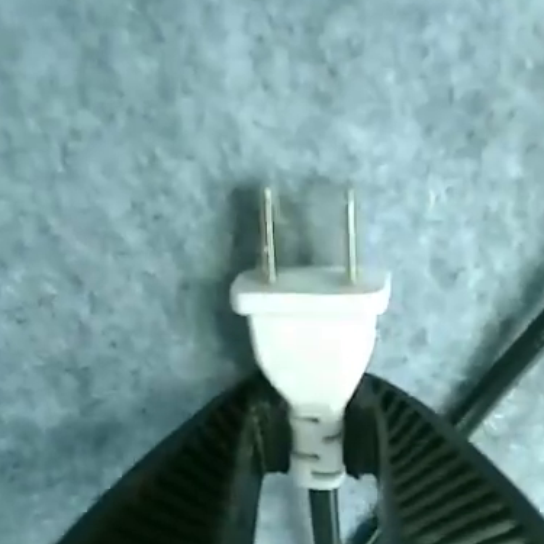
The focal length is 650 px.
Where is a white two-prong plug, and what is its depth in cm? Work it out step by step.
Pixel: (311, 315)
Edge pixels: (249, 319), (371, 350)
Apparent size = √((371 − 249)² + (350 − 319)²) = 126 px
True size ≈ 1.9 cm
Distance = focal length × true size / apparent size = 650 × 1.9 / 126 = 9.8 cm
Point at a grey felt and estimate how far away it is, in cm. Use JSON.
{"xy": [96, 76], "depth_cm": 8.8}
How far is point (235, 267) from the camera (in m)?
0.100
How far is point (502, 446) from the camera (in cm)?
11.4
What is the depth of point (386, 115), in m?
0.091
